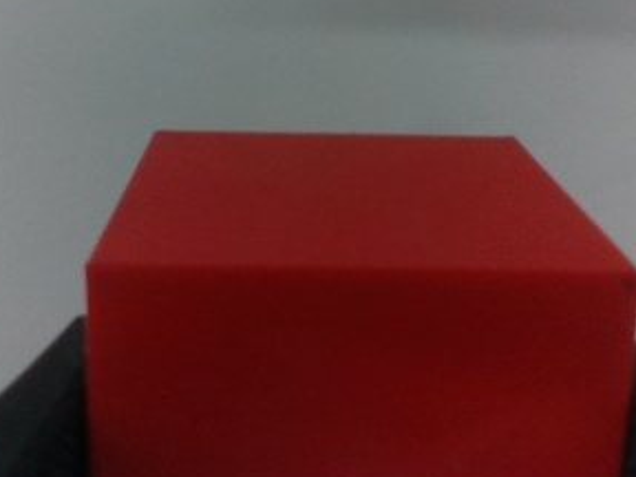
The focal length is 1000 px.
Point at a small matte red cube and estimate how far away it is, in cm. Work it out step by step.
Location: (365, 294)
Opposite edges: (87, 329), (634, 329)
Apparent size = 634 − 87 = 547 px
Actual size ≈ 5.1 cm
Depth = focal length × actual size ÷ apparent size = 1000 × 5.1 ÷ 547 = 9.3 cm
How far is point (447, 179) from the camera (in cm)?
12.1
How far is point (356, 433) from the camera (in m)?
0.093
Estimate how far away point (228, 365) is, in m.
0.091
